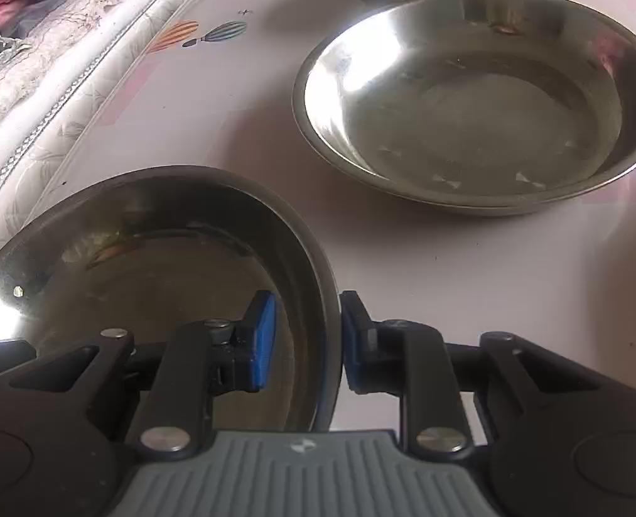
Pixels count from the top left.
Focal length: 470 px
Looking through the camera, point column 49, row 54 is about 40cm away.
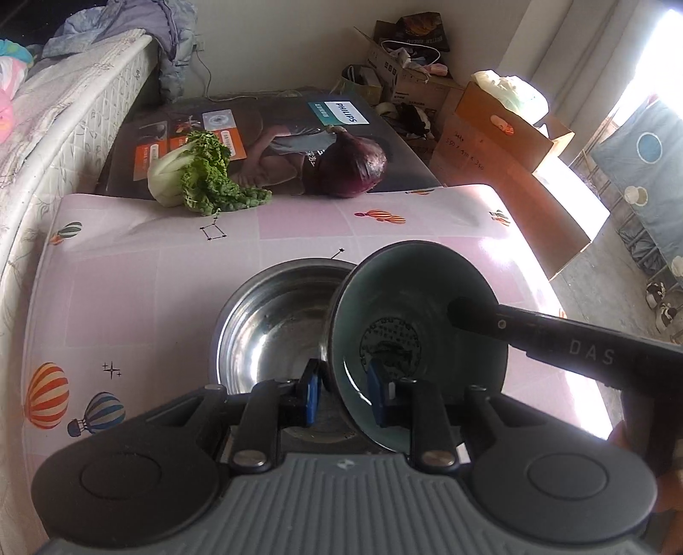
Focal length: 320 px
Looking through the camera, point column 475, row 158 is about 85cm away.
